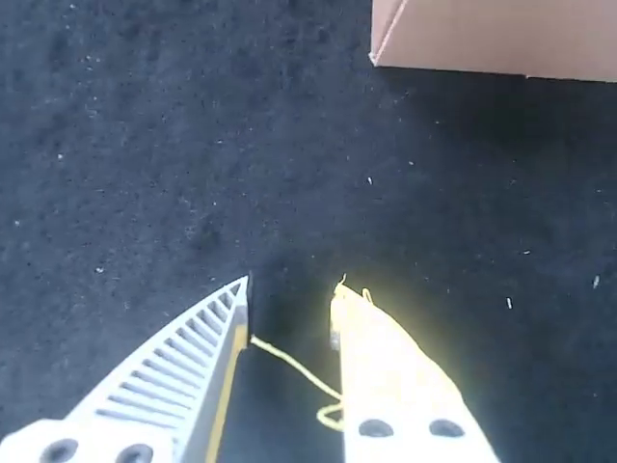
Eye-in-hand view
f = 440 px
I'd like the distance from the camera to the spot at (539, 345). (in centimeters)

That's 13.6 centimeters.

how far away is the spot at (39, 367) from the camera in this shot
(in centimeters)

13.3 centimeters.

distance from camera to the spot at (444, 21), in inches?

4.3 inches.

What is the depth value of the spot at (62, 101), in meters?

Around 0.140 meters.

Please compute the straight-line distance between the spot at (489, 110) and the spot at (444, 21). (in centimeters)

The distance is about 4.3 centimeters.

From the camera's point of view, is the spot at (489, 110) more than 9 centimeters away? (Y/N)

Y

